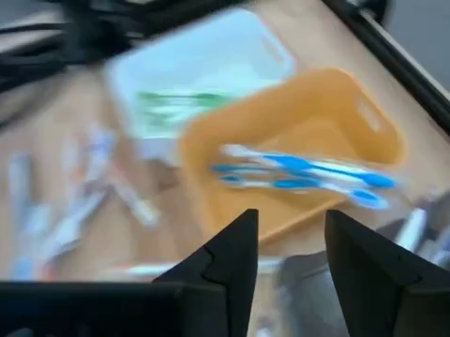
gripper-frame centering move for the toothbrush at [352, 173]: Right: 0.071 m, down: 0.046 m.
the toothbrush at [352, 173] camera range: 0.281 m.
